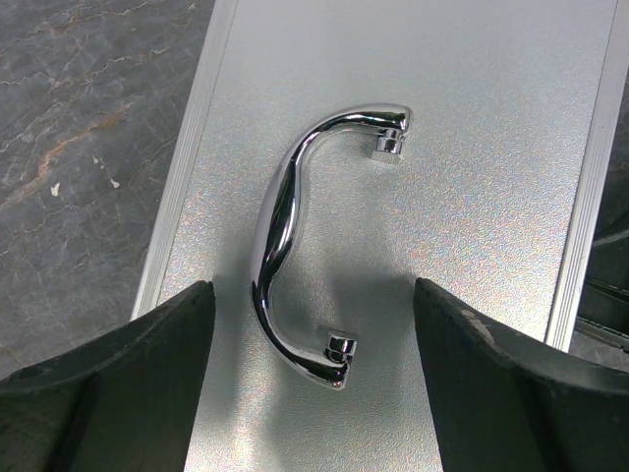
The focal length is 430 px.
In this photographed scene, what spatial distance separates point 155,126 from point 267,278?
0.230 meters

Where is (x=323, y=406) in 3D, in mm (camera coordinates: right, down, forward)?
(3, 60, 150)

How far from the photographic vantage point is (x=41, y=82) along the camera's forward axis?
0.333m

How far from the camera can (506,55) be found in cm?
15.5

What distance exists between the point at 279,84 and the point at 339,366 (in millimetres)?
104

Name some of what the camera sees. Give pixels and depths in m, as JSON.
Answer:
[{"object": "chrome handle", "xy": [283, 226], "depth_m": 0.147}]

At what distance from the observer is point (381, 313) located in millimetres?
150

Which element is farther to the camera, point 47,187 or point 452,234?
point 47,187

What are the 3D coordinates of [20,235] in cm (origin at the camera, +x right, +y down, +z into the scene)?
(-22.6, 0.0, 32.5)

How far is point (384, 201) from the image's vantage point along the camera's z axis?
0.154 meters

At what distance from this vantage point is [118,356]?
0.084 meters

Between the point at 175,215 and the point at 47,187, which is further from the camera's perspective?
the point at 47,187

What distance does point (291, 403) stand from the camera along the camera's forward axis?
150 mm

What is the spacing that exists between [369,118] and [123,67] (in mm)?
262

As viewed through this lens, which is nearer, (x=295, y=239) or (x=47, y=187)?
(x=295, y=239)

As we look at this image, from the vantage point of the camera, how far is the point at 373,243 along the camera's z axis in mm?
153

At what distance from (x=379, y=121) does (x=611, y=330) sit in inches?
6.67

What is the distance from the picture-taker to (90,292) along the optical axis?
12.58 inches
